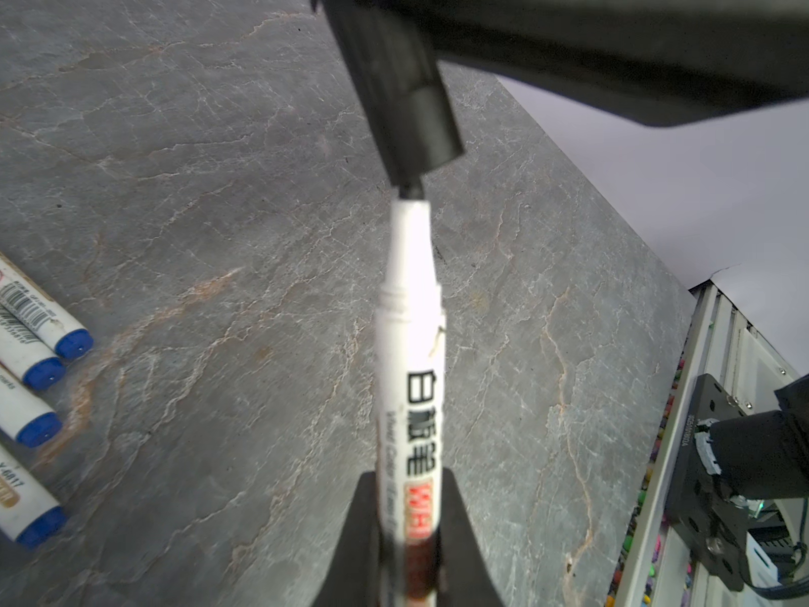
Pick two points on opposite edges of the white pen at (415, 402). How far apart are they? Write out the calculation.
Real size ≈ 1.1 cm
Edge pixels: (378, 402), (442, 402)
Size in the image = 442 − 378 = 64 px
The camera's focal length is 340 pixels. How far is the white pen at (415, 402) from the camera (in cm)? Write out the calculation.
Depth = focal length × real size ÷ size in the image = 340 × 1.1 ÷ 64 = 5.8 cm
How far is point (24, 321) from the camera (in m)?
0.15
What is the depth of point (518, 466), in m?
0.23
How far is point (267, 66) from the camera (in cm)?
32.0
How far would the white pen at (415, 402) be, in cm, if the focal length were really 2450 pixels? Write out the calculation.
Depth = focal length × real size ÷ size in the image = 2450 × 1.1 ÷ 64 = 42.1 cm
